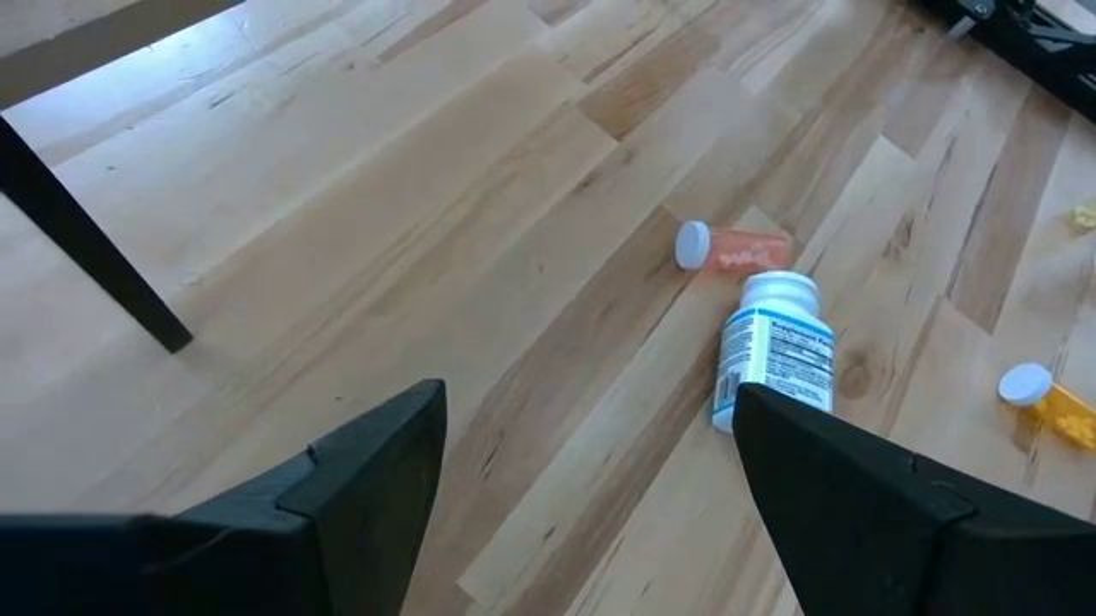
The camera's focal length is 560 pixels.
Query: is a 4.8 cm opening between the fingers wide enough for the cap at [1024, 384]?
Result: Yes.
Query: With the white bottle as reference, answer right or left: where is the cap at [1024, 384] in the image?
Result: Right.
